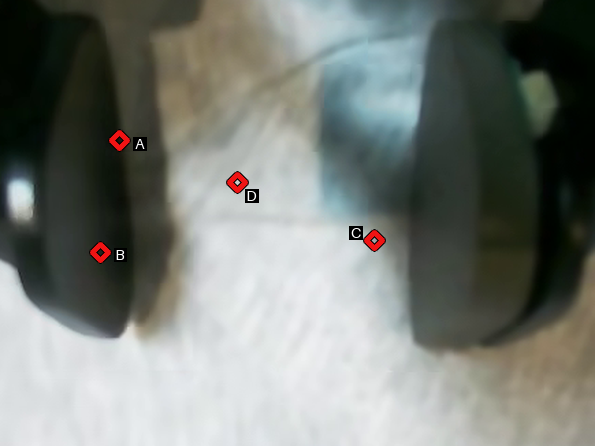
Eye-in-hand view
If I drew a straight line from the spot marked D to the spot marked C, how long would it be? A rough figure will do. About 2 centimetres
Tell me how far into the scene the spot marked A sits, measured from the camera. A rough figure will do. About 12 centimetres
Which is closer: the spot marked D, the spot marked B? The spot marked B
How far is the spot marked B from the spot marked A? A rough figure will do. About 3 centimetres
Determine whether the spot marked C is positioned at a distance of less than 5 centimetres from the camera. No
